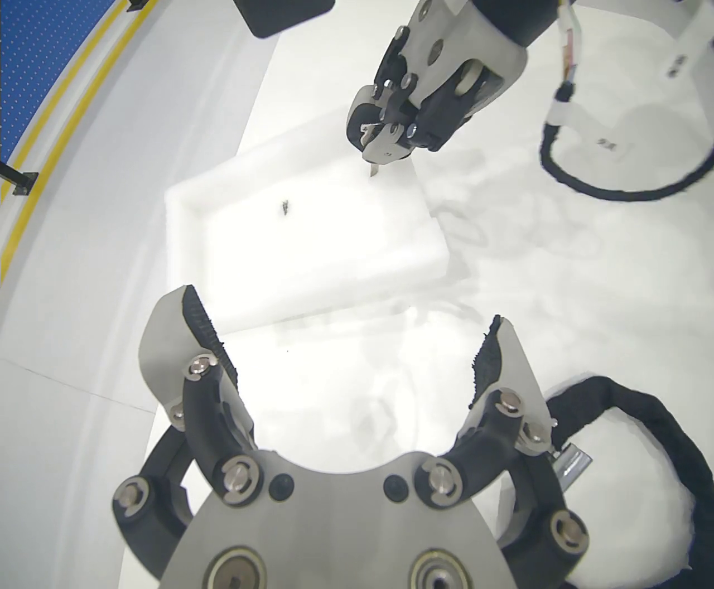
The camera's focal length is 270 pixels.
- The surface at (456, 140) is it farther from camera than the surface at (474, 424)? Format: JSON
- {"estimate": true}
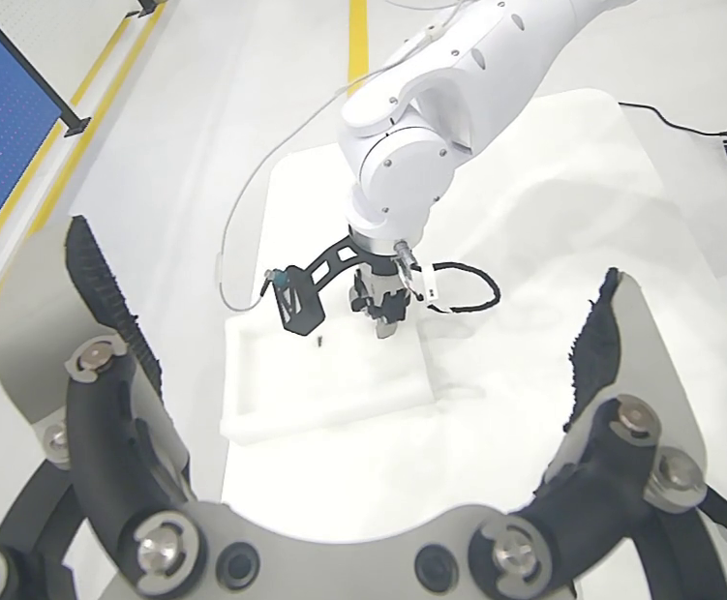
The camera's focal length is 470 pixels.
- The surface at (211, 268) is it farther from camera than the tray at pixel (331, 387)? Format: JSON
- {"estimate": true}
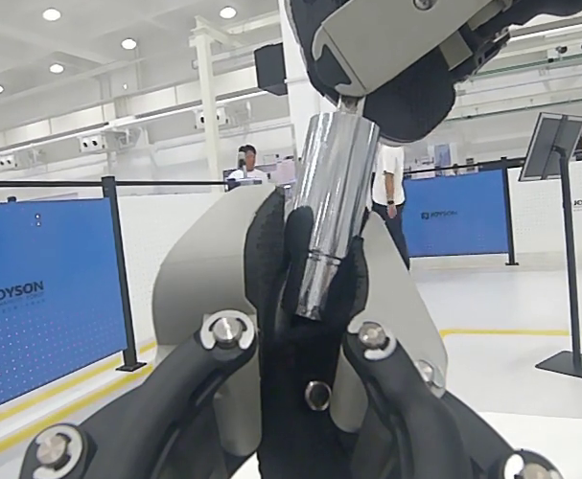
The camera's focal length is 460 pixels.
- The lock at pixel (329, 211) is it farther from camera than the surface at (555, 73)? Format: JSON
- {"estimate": false}
